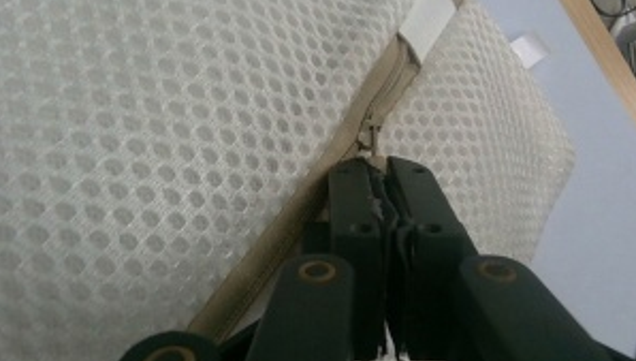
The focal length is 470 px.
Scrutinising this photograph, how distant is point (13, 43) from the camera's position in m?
0.079

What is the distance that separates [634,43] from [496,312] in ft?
5.705

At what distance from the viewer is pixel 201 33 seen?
0.094 metres

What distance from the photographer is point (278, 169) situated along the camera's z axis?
3.89 inches

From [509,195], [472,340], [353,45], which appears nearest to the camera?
[472,340]

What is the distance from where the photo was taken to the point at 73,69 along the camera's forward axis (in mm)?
83

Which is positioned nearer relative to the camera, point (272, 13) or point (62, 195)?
point (62, 195)

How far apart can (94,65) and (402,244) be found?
0.207 feet

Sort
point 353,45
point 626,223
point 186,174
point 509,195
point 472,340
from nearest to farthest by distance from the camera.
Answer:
point 472,340 → point 186,174 → point 353,45 → point 509,195 → point 626,223

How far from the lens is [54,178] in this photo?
0.258ft

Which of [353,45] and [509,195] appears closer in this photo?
[353,45]

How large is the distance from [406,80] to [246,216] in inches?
2.25

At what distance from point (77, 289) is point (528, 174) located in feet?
0.413

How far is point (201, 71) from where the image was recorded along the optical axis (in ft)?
0.304

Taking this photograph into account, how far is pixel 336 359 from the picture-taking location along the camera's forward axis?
0.177ft

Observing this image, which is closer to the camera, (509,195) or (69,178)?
(69,178)

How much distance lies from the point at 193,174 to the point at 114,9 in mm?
34

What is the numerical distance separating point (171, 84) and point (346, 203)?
0.041 metres

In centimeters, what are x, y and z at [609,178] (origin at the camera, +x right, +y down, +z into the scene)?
(11.7, -0.1, 18.0)

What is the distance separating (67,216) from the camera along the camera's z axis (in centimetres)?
7.8

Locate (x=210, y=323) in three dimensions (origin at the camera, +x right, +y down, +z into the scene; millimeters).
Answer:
(-20, 27, 89)

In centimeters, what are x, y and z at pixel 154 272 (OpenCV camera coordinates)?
(-2.9, 1.6, 8.4)

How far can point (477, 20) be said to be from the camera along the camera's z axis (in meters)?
0.140
